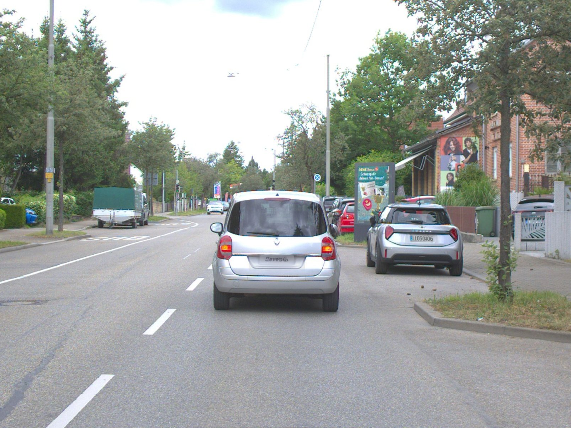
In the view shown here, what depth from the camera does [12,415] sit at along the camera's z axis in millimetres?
8610

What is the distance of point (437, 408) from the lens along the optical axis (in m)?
9.10

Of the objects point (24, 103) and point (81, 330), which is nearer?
point (81, 330)

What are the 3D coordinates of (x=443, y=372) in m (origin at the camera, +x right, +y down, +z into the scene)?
(1.42, 1.41, 11.00)

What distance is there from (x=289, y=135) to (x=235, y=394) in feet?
229

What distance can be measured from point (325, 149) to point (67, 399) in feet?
230

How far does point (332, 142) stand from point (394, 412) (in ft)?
230

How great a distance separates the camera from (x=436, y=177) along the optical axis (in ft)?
223

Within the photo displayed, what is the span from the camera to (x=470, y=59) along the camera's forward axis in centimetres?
1650

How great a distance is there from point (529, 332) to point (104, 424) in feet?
21.4

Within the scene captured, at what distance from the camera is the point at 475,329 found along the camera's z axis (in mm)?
14049

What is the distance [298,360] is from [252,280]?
3517 millimetres

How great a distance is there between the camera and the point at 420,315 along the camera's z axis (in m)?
16.0

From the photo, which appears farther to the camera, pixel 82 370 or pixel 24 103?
pixel 24 103

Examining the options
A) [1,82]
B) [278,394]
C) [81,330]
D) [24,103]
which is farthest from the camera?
[24,103]

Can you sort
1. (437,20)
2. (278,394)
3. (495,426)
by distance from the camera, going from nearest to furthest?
(495,426) → (278,394) → (437,20)

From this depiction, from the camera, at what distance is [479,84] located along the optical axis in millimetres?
16136

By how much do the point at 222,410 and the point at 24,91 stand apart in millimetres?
28248

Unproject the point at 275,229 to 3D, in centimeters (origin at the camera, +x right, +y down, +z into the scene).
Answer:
(-13, 19, 1512)

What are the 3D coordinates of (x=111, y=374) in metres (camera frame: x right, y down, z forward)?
(-1.51, 1.38, 10.56)

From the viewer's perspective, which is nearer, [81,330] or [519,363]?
[519,363]

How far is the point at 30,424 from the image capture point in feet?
27.0

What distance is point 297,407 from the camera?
897cm
